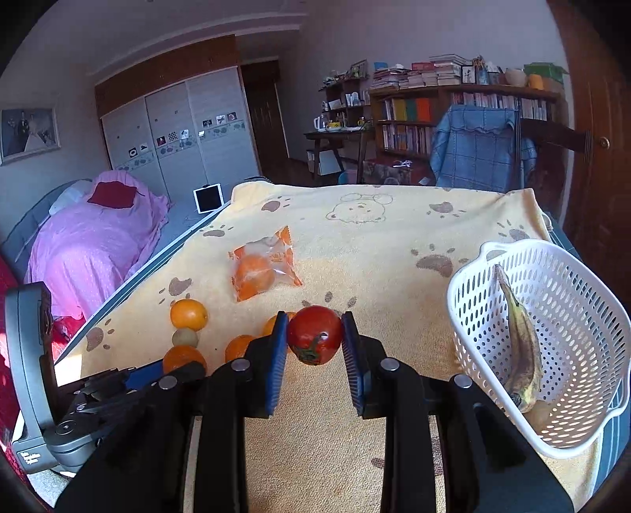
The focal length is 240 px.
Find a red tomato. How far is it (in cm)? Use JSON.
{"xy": [314, 334], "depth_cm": 11.1}
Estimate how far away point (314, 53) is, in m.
2.628
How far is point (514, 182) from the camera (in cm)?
81.8
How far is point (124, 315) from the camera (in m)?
0.276
